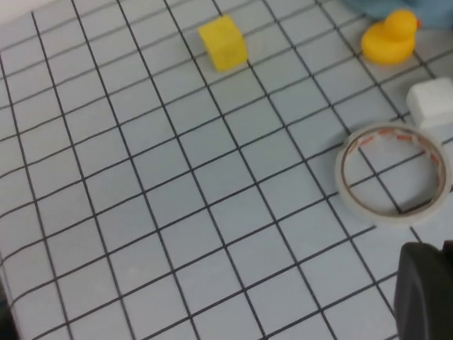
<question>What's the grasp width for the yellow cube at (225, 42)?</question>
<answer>3.8 cm</answer>
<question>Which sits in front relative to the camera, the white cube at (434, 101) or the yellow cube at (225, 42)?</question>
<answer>The white cube</answer>
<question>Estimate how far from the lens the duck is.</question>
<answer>44.4 cm</answer>
